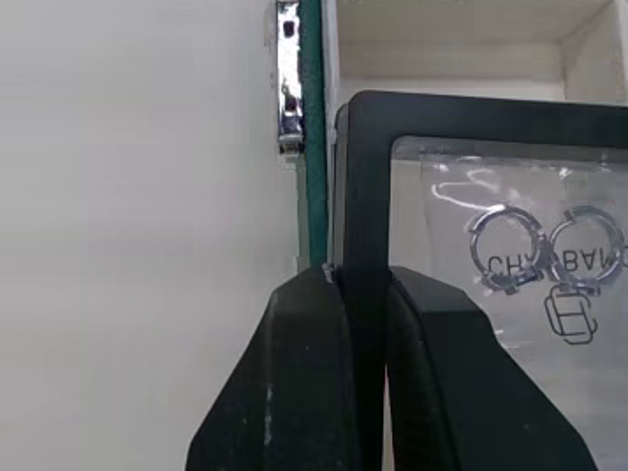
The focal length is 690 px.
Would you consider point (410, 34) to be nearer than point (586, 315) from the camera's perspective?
No

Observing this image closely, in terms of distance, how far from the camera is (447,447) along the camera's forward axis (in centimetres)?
6.4

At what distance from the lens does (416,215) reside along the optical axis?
0.366 ft

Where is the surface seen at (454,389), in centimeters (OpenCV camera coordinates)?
(1.4, 1.5, 6.8)

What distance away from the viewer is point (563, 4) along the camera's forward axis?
0.605 ft

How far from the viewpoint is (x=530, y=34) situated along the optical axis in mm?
201

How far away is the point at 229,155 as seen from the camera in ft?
0.667

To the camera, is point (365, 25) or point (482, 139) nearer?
point (482, 139)

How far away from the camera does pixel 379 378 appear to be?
94mm

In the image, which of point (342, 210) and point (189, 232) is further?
point (189, 232)

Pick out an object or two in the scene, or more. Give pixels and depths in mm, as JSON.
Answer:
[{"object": "silver clasp", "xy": [291, 72], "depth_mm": 149}]

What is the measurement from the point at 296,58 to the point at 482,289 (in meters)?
0.069

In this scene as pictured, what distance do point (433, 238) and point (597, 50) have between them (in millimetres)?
111

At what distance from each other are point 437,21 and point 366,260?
115 mm

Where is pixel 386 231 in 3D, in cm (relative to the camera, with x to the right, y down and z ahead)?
(1.0, -0.1, 9.9)

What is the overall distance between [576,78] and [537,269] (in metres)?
0.110

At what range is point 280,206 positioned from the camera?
0.203 meters

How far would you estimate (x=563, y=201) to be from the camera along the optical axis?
113 mm
